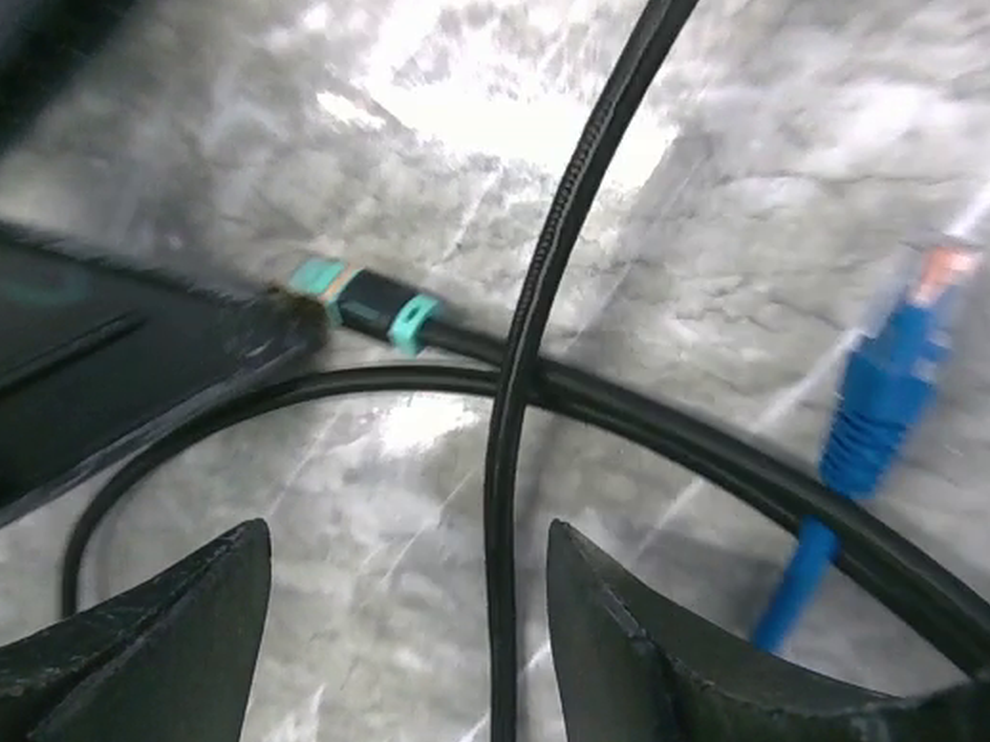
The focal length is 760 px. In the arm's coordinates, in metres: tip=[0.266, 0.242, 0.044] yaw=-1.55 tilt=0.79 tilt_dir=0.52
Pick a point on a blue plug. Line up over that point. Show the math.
Blue plug: at (895, 366)
Where the gripper would land: (468, 503)
Gap right in the picture ≈ 0.082 m
Gap up in the picture ≈ 0.037 m
Picture right, in the arm's axes = (cos(yaw), sin(yaw)) = (cos(-1.55), sin(-1.55)) = (0.021, -1.000)
Picture up, in the arm's axes = (-sin(yaw), cos(yaw)) = (1.000, 0.021)
Move = gap right * picture right + gap up * picture up = 0.082 * (0.021, -1.000) + 0.037 * (1.000, 0.021) = (0.039, -0.081) m
Goal = tip + move = (0.266, 0.242) + (0.039, -0.081) = (0.305, 0.161) m
Length of the move = sqrt(0.039^2 + (-0.081)^2) = 0.090 m
Lined up to begin with (within 0.02 m)? 0.090 >= 0.02, so no
